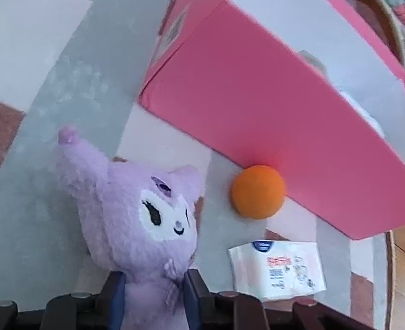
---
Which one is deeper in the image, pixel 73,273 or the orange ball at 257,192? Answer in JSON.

{"answer": "orange ball at 257,192"}

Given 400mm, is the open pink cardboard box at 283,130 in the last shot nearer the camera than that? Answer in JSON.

{"answer": true}

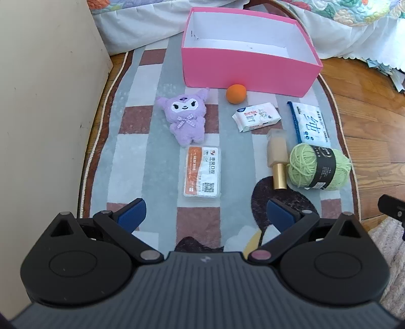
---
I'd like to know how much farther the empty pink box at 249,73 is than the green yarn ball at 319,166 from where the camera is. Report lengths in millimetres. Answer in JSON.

{"answer_mm": 90}

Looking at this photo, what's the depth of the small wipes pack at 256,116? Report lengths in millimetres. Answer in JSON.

{"answer_mm": 353}

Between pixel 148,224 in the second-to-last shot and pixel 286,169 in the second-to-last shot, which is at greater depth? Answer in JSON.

{"answer": "pixel 286,169 in the second-to-last shot"}

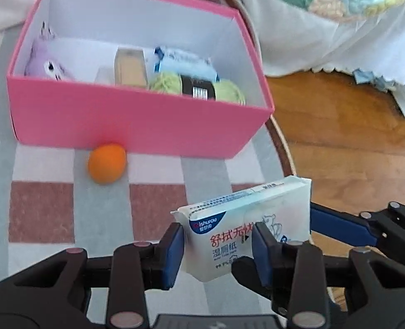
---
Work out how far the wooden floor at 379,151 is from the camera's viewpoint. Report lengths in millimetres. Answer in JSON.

{"answer_mm": 626}

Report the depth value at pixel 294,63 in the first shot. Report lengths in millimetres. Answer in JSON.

{"answer_mm": 206}

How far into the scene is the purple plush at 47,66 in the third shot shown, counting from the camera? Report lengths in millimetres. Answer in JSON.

{"answer_mm": 324}

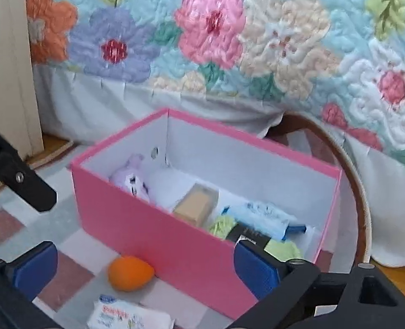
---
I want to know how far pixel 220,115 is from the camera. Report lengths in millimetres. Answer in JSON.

{"answer_mm": 570}

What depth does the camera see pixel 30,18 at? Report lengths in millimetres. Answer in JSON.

{"answer_mm": 481}

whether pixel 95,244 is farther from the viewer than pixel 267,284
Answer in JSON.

{"answer": true}

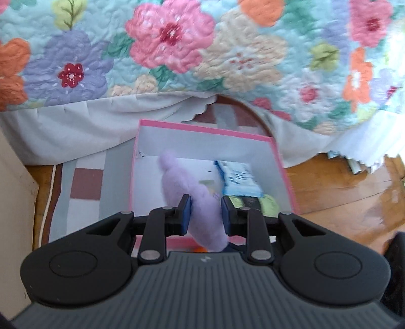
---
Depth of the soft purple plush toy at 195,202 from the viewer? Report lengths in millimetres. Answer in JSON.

{"answer_mm": 144}

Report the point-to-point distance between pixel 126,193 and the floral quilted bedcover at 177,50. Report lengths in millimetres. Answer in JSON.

{"answer_mm": 288}

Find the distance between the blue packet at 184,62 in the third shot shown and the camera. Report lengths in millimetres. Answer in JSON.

{"answer_mm": 396}

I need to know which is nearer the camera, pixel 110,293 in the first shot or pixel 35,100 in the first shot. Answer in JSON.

{"answer": "pixel 110,293 in the first shot"}

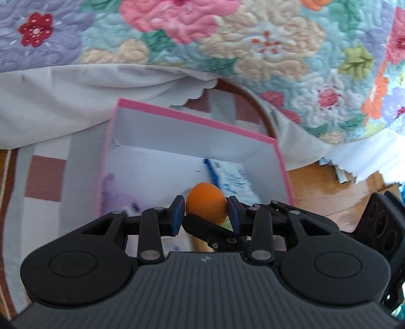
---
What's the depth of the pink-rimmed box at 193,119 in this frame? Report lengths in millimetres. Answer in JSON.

{"answer_mm": 270}

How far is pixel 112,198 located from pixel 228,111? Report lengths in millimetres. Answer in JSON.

{"answer_mm": 298}

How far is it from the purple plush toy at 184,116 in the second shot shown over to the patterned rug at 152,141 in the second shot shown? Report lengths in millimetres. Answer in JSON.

{"answer_mm": 81}

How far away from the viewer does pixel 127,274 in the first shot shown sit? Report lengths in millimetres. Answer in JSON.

{"answer_mm": 142}

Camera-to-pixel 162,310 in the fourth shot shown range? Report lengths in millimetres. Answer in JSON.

{"answer_mm": 323}

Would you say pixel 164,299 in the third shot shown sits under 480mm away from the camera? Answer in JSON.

{"answer": true}

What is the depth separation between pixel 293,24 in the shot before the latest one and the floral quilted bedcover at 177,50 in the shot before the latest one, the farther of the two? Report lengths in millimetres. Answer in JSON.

{"answer_mm": 77}

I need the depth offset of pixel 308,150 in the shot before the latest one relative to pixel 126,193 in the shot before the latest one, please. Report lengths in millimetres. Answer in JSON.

{"answer_mm": 131}

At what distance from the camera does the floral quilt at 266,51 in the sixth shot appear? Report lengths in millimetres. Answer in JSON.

{"answer_mm": 225}

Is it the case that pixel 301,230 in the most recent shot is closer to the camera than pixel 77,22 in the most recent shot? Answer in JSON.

{"answer": true}

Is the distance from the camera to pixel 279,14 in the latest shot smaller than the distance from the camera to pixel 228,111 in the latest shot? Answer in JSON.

{"answer": true}

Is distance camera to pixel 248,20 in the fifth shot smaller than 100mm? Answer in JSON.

{"answer": false}

